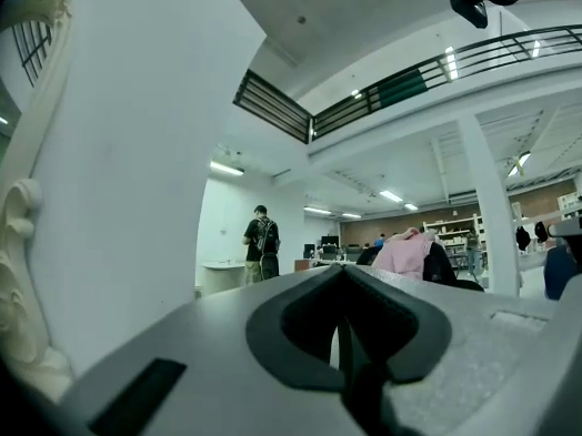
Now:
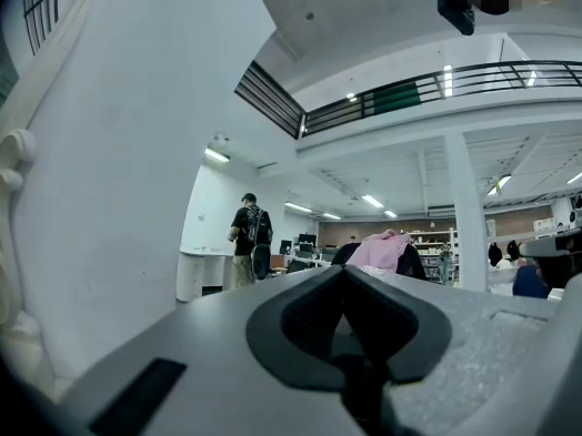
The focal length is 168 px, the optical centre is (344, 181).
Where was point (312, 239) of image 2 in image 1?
[335, 240]
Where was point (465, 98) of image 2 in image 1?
[472, 78]
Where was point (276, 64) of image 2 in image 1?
[277, 74]
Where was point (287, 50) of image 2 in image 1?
[284, 57]
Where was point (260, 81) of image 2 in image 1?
[263, 92]
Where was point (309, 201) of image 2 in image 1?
[327, 203]
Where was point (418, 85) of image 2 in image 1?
[421, 72]
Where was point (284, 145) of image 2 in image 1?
[295, 151]
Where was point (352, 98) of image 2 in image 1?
[357, 94]
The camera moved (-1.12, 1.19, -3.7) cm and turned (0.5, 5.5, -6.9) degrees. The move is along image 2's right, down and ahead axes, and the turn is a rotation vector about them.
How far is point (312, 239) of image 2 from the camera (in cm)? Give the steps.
Match in image 1: (335, 240)
Lens distortion: small
With the camera's turn undone = (335, 240) rotated by (-0.5, -5.5, 6.9) degrees = (311, 240)
Shift in x = 311 − 312 = -1 px, too small to triangulate
Depth by eye ≈ 702.0 cm
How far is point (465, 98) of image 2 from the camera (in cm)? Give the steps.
Match in image 1: (472, 78)
Lens distortion: too large to triangulate
Depth by eye ≈ 171.0 cm
